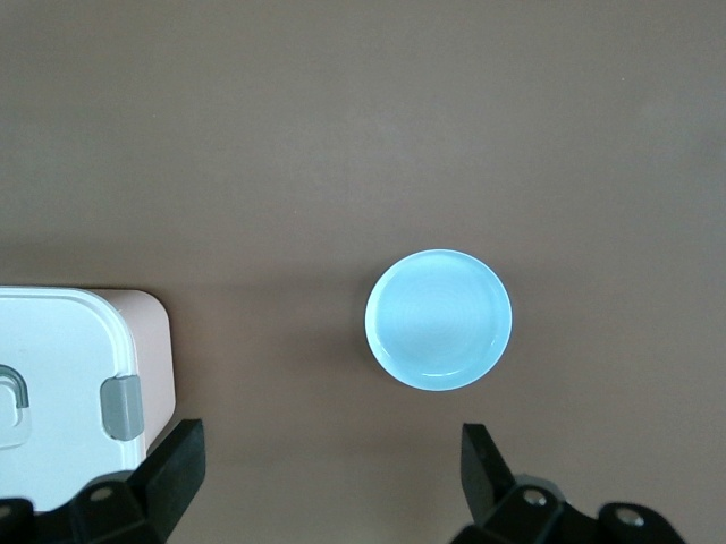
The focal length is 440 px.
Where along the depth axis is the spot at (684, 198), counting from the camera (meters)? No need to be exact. 0.54 meters
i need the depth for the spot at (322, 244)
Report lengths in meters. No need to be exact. 0.56 meters
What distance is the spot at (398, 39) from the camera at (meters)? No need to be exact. 0.52 meters
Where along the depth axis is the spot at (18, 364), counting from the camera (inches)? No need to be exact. 17 inches
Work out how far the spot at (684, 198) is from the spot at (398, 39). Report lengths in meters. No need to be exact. 0.40 meters
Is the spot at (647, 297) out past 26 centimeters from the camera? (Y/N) Y
